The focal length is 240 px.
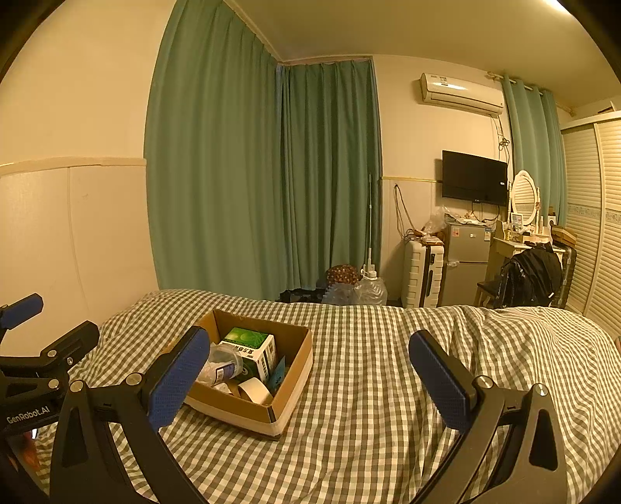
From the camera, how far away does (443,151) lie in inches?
68.95

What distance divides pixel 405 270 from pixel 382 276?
308 millimetres

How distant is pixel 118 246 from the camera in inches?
23.50

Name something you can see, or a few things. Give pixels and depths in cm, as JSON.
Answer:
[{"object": "checked bed", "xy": [369, 368], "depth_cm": 43.2}, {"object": "wall television", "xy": [474, 178], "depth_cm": 172.3}]

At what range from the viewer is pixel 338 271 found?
2285mm

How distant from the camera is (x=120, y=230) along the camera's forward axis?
1.965 feet

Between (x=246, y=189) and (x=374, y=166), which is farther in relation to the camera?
(x=374, y=166)

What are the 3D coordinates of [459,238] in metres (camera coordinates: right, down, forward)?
(1.163, -0.168, 1.606)

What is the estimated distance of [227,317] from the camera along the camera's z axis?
1.524 ft

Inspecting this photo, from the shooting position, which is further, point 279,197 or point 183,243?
point 279,197

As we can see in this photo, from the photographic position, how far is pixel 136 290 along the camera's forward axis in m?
0.673

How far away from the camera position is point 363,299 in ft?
5.335

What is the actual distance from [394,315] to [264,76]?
2.121 metres

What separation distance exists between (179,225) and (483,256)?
2107 mm

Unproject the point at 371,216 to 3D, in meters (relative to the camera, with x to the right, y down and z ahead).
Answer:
(0.576, -0.415, 2.202)

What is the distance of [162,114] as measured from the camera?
2.380ft

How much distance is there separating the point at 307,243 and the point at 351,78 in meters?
1.786

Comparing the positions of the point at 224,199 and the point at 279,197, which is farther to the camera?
the point at 279,197
